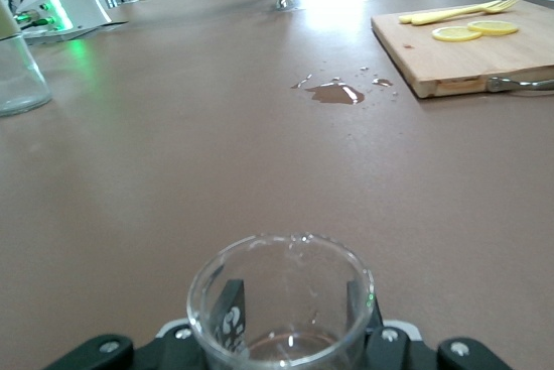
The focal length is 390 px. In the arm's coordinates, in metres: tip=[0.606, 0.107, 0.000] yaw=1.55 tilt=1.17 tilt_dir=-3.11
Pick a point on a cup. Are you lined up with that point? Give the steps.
Cup: at (280, 305)
Going straight down, the gripper lands at: (299, 301)
Error right in the picture: about -0.005 m
Error up in the picture: about -0.014 m
Picture right, in the arm's axes = (cos(yaw), sin(yaw)) = (cos(1.55), sin(1.55)) = (0.021, 1.000)
Picture up, in the arm's axes = (-sin(yaw), cos(yaw)) = (-1.000, 0.021)
Move = error right * picture right + error up * picture up = -0.005 * (0.021, 1.000) + (-0.014) * (-1.000, 0.021) = (0.014, -0.005) m
Target = tip + move = (0.606, 0.107) + (0.014, -0.005) = (0.620, 0.102) m
Length of the move = sqrt(0.014^2 + (-0.005)^2) = 0.015 m
Lined up (within 0.02 m)? 0.015 < 0.02, so yes
